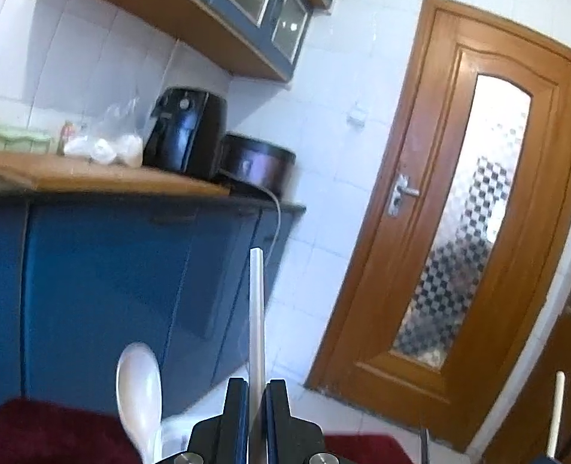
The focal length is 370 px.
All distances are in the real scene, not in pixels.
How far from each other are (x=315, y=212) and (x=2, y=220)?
1.31m

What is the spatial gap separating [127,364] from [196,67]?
1.49m

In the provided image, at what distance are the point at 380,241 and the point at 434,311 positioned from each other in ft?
1.24

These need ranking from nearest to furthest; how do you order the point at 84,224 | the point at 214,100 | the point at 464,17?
the point at 84,224
the point at 214,100
the point at 464,17

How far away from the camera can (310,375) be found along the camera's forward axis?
1.62 meters

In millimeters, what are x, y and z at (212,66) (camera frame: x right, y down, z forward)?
(-311, -752, 1526)

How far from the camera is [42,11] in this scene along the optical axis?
719 mm

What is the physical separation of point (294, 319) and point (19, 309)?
1.30m

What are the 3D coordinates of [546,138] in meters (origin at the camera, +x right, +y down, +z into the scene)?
(1.105, -0.447, 1.260)

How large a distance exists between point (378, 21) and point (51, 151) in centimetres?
143.1

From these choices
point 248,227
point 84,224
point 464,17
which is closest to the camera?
point 84,224

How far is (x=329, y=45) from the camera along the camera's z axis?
1.55 meters

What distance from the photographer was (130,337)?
2.522ft

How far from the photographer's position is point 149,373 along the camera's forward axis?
19.4 centimetres

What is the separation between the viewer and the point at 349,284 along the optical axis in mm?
1559

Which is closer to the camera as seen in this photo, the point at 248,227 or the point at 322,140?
the point at 248,227

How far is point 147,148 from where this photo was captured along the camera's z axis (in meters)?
1.05

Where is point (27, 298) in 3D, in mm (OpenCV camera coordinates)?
(-405, 89, 474)

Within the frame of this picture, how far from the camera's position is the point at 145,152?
1052 mm

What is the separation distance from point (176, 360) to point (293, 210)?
30.78 inches

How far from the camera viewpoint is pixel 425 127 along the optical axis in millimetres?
1436

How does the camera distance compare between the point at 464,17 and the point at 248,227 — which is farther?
the point at 464,17

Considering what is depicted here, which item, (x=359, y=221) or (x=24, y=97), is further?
(x=359, y=221)
